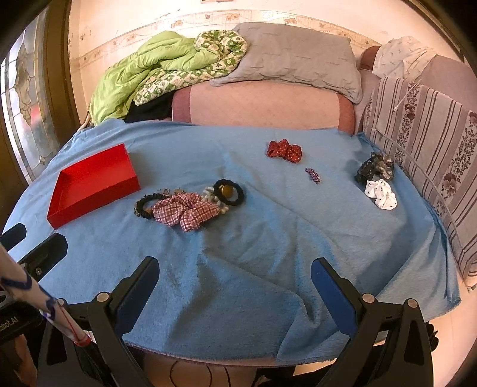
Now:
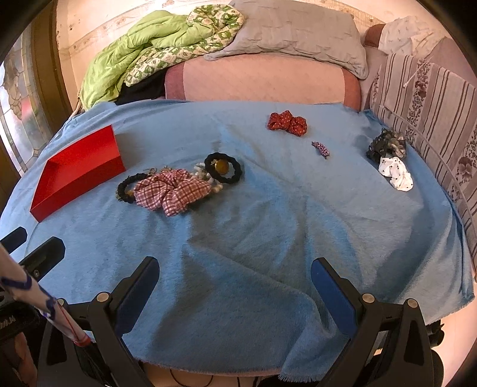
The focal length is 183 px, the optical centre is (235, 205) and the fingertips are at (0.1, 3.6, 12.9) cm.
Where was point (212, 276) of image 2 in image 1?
[221, 279]
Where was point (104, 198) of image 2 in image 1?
[122, 213]
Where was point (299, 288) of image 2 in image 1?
[290, 289]
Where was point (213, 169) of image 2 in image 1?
[220, 193]
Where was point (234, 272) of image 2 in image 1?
[238, 276]
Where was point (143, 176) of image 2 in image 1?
[159, 196]
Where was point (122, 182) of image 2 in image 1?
[139, 200]
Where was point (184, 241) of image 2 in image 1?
[199, 252]
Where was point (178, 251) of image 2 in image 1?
[194, 260]
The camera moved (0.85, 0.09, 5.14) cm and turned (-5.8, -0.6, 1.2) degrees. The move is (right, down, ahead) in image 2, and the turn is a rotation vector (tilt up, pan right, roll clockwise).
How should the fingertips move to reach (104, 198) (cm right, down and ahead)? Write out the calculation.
Match in image 1: (122, 213)
Lens distortion: too large to triangulate
Depth ≈ 25.1 cm
Right of the camera ≈ -22.0 cm
Down from the camera ≈ -1.2 cm
Offset = (right, down, depth) − fingertips = (-22.0, -1.2, 25.1) − (0.1, 3.6, 12.9) = (-22.1, -4.8, 12.2) cm
Between the fingers? no
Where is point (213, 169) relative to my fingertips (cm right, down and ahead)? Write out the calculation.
Match in image 1: (220, 193)
Lens distortion: small
Without the rotation = (220, 193) rotated by (5.8, 0.6, -1.2) degrees = (221, 175)
Disparity in x = 221 − 213 = 8 px, too small to triangulate
Depth ≈ 25.2 cm
Right of the camera = (x − centre x) × depth / focal length = (213 − 235) × 25.2 / 183 = -3.0 cm
Down from the camera = (y − centre y) × depth / focal length = (169 − 205) × 25.2 / 183 = -5.0 cm
Offset = (right, down, depth) − fingertips = (-3.0, -5.0, 25.2) − (0.1, 3.6, 12.9) = (-3.1, -8.6, 12.3) cm
Between the fingers? no
